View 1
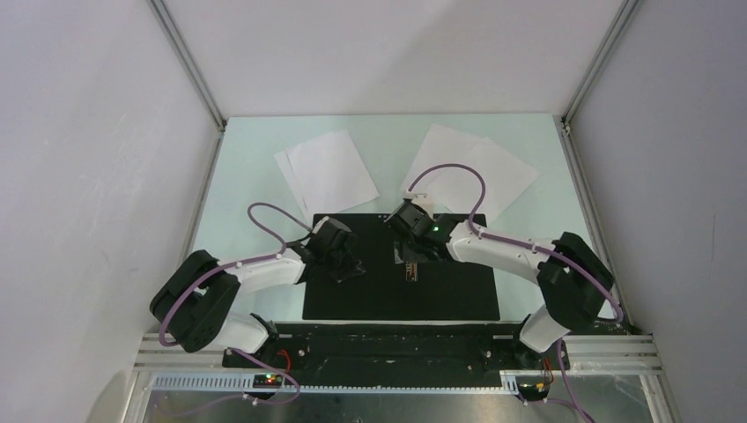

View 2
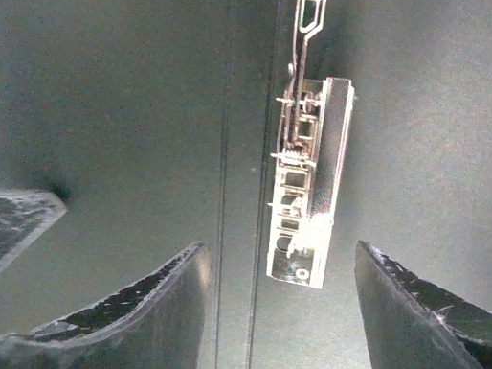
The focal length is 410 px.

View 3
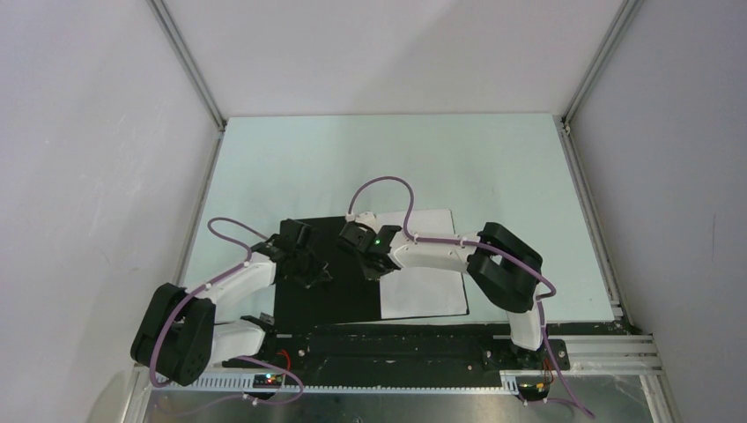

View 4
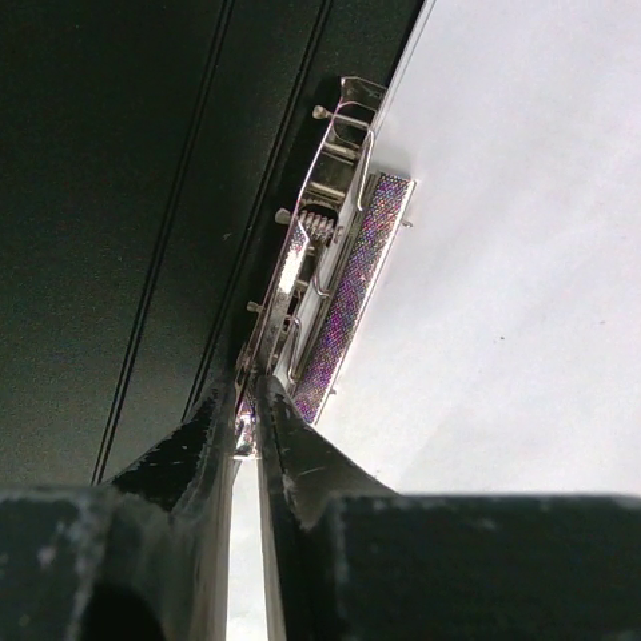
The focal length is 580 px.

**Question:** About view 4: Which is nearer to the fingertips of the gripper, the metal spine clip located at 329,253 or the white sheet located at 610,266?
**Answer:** the metal spine clip

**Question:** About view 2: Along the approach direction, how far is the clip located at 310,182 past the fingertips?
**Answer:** 1.7 in

